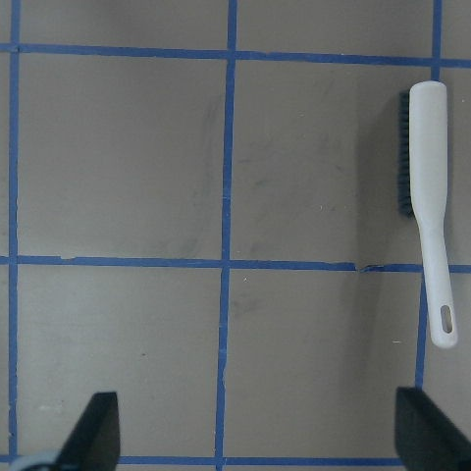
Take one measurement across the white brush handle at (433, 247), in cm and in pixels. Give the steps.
Real size ≈ 28.0 cm
Edges: (426, 81), (438, 345)
Size in pixels = √((438 − 426)² + (345 − 81)²) = 264 px
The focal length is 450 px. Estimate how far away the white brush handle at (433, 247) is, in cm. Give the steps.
Distance = focal length × real size / size in pixels = 450 × 28.0 / 264 = 47.7 cm
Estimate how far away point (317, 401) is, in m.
0.549
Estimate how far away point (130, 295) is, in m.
0.534
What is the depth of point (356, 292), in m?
0.542
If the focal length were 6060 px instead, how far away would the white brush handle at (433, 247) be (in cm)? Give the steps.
Distance = focal length × real size / size in pixels = 6060 × 28.0 / 264 = 642.7 cm
